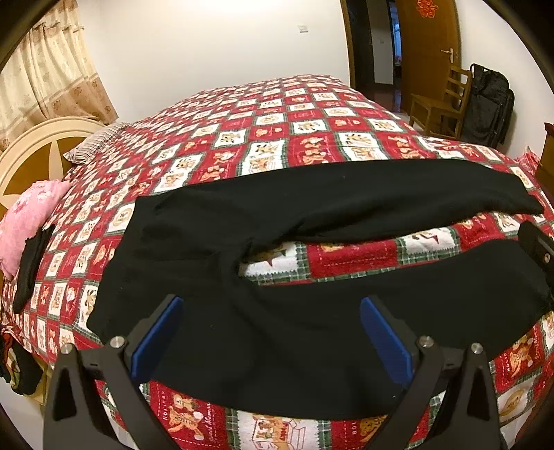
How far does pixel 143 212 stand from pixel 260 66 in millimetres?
2089

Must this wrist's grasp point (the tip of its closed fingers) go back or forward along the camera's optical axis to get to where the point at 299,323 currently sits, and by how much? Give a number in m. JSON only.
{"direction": "forward", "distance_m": 0.045}

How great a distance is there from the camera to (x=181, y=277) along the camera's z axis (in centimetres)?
22.7

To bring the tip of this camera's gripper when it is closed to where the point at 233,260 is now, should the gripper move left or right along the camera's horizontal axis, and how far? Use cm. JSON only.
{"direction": "left", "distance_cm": 3.8}

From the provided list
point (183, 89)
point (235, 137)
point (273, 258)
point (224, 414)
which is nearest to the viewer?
point (224, 414)

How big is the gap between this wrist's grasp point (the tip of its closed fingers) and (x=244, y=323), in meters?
0.07

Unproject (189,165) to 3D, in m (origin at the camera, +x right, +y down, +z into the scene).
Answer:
(-0.182, -0.157, 0.432)

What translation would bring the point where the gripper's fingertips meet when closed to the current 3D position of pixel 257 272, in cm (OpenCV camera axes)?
(-1.4, 0.4, 9.4)

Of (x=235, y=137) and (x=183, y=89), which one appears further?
(x=183, y=89)

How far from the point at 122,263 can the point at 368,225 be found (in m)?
0.34

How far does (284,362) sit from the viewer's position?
0.16 metres

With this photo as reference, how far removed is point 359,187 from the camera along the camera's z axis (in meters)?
0.27

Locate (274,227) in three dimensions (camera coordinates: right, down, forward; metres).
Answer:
(0.004, -0.010, 0.238)

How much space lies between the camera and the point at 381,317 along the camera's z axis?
84 millimetres

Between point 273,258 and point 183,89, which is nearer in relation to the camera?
point 273,258

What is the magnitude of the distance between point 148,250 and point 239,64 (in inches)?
84.92

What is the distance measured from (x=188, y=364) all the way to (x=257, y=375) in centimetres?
7.1

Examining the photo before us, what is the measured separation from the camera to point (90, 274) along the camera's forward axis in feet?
0.89

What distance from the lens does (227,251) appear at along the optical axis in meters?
0.22

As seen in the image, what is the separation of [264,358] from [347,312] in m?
0.09

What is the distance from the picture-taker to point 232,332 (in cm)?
18.4

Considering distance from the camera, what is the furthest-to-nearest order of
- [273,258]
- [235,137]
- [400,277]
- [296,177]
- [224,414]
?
[235,137], [296,177], [273,258], [400,277], [224,414]

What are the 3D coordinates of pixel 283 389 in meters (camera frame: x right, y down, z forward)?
(0.011, 0.130, 0.146)

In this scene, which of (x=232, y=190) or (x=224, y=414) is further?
(x=232, y=190)

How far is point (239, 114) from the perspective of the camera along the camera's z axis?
61.0 cm

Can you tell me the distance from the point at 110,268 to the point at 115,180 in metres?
0.43

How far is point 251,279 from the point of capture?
0.731ft
